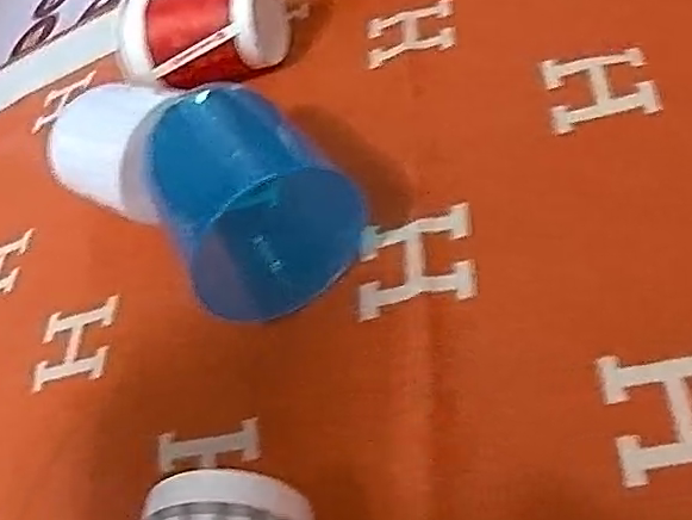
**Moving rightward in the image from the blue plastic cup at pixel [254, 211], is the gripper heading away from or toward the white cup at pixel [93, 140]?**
away from

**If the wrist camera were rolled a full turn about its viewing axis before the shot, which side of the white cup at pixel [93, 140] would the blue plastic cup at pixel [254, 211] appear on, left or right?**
right

